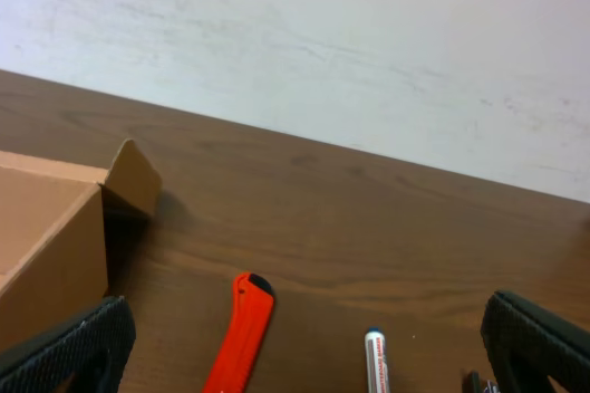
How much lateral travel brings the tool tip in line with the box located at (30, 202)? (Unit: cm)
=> left 18.9
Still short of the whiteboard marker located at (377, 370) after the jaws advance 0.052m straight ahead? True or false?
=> True
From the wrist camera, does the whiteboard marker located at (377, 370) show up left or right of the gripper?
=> right
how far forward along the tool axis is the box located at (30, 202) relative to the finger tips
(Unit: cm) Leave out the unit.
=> 14.8
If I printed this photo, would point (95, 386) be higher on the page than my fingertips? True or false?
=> False
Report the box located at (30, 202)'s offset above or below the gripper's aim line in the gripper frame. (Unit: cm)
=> down 3.9
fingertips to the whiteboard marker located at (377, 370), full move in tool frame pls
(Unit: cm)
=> right 5.4; down 16.1; forward 11.7
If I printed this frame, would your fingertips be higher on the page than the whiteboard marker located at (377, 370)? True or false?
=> True
